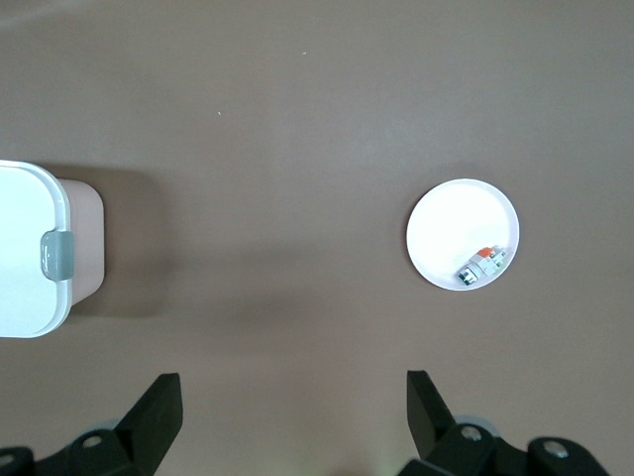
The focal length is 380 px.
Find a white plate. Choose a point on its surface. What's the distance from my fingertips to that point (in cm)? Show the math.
Where the fingertips would meet: at (293, 379), depth ≈ 16.4 cm
White plate: at (463, 217), depth ≈ 63.7 cm
Forward = object depth − fingertip depth = 63.7 − 16.4 = 47.3 cm
Right of the fingertips ≈ 25.0 cm
Down from the fingertips ≈ -9.6 cm
Distance = √(forward² + right² + down²) = √(47.3² + 25.0² + (-9.6)²) = 54.4 cm
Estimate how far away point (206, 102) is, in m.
0.623
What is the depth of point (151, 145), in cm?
63.3
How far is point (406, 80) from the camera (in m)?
0.613
